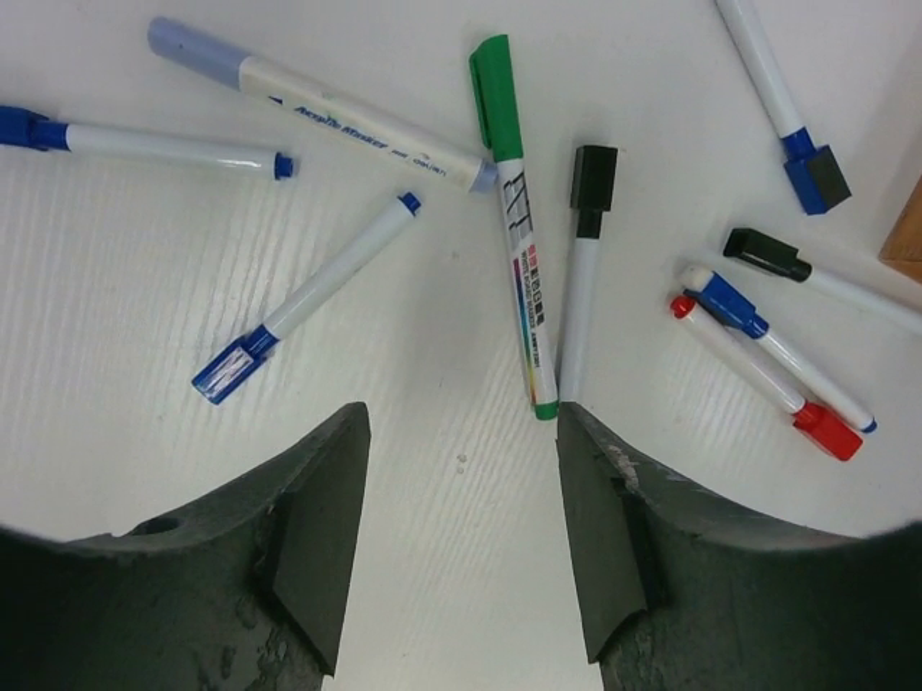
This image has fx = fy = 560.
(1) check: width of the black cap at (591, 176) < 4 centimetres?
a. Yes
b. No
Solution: a
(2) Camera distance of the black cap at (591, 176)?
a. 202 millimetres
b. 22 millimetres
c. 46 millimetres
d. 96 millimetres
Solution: a
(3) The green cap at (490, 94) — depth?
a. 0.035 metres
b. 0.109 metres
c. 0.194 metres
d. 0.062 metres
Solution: c
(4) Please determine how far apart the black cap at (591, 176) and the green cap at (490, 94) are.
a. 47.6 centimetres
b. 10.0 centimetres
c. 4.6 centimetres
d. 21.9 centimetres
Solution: c
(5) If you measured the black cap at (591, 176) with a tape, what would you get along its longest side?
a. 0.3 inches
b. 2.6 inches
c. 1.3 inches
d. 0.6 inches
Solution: c
